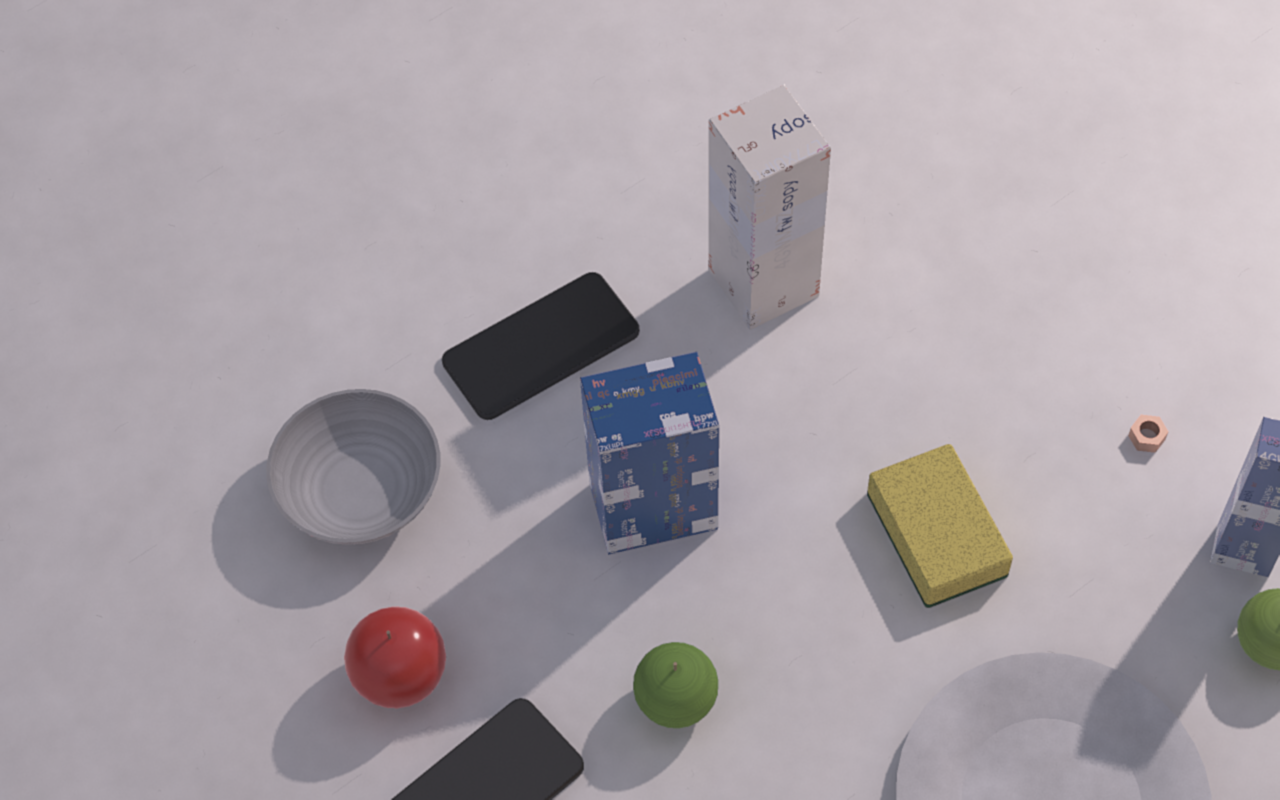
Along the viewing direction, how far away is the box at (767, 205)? Roughly 1.75 m.
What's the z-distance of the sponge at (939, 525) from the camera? Depth: 1.77 m.
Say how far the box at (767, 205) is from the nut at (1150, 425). Somewhere around 0.36 m.
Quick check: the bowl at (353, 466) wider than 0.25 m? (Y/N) N.
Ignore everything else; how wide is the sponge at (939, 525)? I'd put it at 0.08 m.
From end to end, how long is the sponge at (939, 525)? Around 0.11 m long.
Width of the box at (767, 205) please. 0.10 m, roughly.
